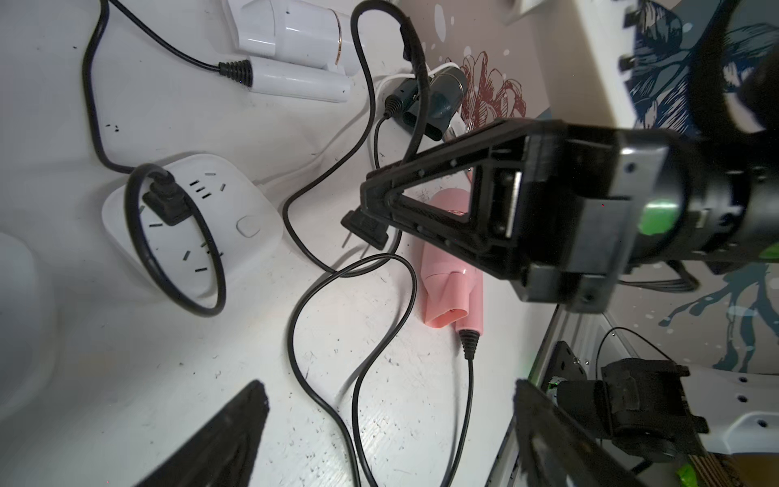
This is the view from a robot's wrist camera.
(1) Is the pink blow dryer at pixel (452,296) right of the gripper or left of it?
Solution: Right
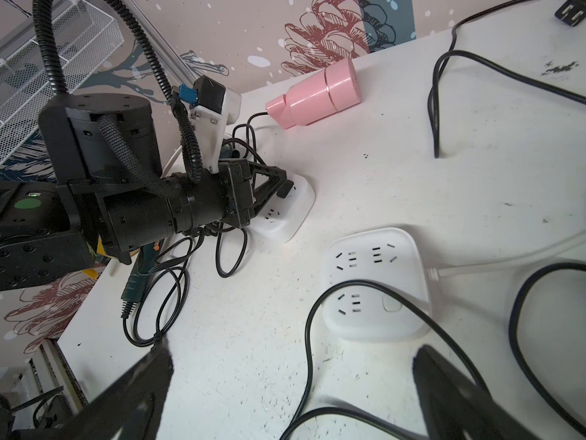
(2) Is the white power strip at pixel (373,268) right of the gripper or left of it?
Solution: Right
